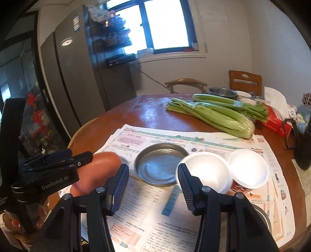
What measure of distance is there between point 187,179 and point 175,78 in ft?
4.628

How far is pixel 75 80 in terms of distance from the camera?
0.849m

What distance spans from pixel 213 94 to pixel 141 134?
15.74 inches

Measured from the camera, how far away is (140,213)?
7.96 inches

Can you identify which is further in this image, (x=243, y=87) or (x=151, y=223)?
(x=243, y=87)

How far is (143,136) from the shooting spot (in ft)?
1.356

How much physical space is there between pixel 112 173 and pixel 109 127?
0.934ft

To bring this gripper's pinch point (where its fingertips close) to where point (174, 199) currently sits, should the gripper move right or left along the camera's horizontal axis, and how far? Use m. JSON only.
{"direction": "right", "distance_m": 0.040}

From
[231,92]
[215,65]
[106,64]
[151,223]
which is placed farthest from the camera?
[215,65]

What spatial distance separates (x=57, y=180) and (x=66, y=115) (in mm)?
1545

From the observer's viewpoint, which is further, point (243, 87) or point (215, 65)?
point (215, 65)

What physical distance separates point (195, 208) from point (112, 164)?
10.97 inches

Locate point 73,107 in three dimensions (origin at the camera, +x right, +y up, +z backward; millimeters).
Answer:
(-884, 304, -1065)

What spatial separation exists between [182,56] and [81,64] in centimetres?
104.2

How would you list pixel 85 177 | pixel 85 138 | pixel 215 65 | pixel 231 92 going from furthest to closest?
pixel 215 65 → pixel 231 92 → pixel 85 138 → pixel 85 177

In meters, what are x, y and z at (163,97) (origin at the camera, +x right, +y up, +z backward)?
(0.060, 0.238, -0.724)

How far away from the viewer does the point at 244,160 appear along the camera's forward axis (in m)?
0.219

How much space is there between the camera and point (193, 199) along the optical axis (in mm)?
70

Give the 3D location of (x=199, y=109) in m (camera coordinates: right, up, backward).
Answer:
(0.170, 0.098, -0.419)

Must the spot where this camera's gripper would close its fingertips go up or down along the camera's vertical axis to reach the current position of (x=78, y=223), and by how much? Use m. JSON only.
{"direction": "down", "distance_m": 0.024}

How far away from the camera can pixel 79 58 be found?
705 mm

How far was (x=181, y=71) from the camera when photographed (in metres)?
1.214

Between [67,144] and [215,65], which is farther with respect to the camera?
[67,144]

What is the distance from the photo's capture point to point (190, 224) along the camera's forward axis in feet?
0.546

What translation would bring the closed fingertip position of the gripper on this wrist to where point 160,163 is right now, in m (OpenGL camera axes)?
(0.015, -0.037, -0.173)

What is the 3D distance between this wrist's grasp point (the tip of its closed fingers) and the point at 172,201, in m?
0.133

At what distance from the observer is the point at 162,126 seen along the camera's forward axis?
44.9cm
